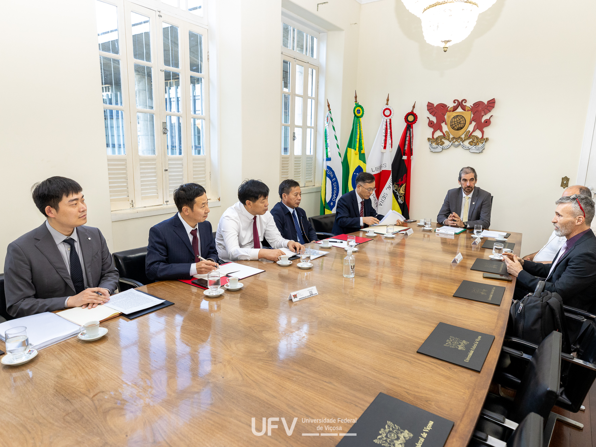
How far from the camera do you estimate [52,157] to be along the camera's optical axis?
2688mm

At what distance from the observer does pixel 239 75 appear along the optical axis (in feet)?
13.2

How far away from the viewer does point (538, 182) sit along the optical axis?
15.6 ft

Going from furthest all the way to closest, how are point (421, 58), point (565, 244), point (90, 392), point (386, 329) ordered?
point (421, 58)
point (565, 244)
point (386, 329)
point (90, 392)

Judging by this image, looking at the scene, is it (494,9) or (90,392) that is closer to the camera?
(90,392)

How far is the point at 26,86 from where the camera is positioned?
2521mm

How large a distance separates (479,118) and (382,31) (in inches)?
79.3

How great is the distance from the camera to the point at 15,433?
0.96 metres

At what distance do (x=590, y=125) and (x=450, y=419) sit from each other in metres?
4.89

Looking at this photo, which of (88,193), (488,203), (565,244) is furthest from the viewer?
(488,203)

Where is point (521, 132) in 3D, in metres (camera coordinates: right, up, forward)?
(2.94, 1.20, 4.78)

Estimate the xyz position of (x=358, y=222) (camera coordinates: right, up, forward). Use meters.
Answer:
(0.65, 0.01, 3.93)

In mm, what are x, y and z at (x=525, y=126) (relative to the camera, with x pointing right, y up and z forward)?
(2974, 1273, 4745)

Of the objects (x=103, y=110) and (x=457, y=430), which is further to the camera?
(x=103, y=110)

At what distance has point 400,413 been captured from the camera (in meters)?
1.04

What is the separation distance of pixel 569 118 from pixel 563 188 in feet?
2.85

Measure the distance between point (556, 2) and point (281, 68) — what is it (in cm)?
345

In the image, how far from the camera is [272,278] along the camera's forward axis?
7.23 feet

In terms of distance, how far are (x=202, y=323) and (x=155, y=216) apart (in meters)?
2.36

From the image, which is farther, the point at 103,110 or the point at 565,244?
the point at 103,110

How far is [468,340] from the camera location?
4.81ft

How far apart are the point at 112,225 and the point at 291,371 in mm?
2661

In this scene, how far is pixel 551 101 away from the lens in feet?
15.0
